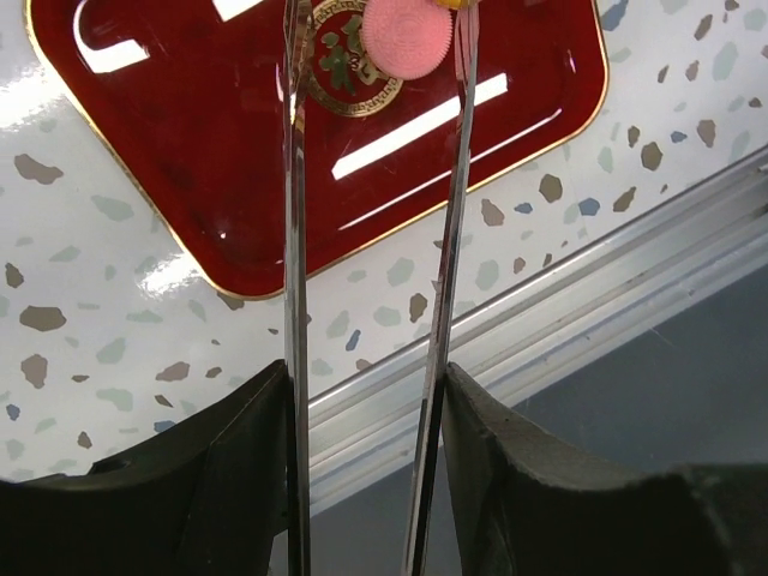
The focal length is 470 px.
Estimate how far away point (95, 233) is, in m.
0.24
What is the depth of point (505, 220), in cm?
29.0
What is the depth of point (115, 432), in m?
0.29
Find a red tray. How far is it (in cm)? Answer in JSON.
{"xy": [180, 144], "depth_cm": 23.0}
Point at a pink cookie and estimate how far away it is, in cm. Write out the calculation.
Location: (408, 34)
Opposite edges: (361, 40), (450, 40)
Size in pixels = 450 - 361 = 89 px
Real size ≈ 4.4 cm
Distance from the camera = focal length · real size / size in pixels = 470 · 4.4 / 89 = 23.2 cm
